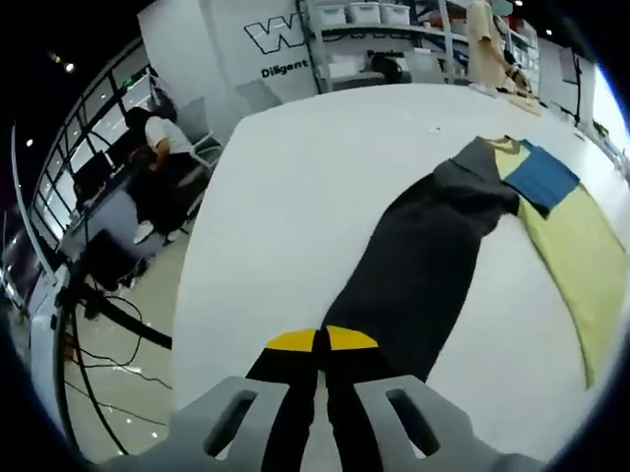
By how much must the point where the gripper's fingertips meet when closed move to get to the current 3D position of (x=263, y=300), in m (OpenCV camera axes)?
(-0.049, 0.009, 0.056)

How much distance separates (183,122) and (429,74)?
2.317 meters

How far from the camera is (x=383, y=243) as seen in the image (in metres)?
0.182

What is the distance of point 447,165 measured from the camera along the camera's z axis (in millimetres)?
240

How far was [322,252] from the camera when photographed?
20.2 cm

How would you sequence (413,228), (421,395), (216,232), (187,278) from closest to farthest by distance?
(421,395) → (413,228) → (187,278) → (216,232)

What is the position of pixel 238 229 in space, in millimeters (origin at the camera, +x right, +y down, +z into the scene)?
(-104, -8, 254)

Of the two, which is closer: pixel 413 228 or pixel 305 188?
pixel 413 228

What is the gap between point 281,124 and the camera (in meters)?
0.532

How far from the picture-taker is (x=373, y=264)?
0.555 feet

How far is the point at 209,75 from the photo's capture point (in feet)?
4.479

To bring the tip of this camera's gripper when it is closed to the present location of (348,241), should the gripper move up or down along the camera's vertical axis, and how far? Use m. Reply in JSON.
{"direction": "up", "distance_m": 0.045}

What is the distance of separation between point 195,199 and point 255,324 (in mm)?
1683

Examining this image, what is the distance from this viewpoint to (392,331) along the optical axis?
123 millimetres

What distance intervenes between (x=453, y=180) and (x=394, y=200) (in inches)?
3.31

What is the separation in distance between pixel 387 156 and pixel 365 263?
0.660ft

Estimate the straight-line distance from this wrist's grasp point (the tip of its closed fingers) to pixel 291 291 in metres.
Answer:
0.061

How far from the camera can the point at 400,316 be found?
13.0 centimetres

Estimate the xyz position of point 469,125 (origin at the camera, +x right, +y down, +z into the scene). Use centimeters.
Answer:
(35.3, -26.1, 34.7)

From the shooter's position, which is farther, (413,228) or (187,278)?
(187,278)

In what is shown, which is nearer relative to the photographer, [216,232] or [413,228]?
[413,228]

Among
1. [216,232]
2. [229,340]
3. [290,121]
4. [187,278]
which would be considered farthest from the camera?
[290,121]

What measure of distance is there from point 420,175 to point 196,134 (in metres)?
1.799

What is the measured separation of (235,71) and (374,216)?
7.978ft

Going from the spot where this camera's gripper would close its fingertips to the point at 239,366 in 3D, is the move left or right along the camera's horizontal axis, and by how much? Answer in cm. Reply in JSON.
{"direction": "left", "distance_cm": 6.4}

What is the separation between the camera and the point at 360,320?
13.3 centimetres

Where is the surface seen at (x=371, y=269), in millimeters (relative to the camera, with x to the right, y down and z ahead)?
(42, 28, 165)
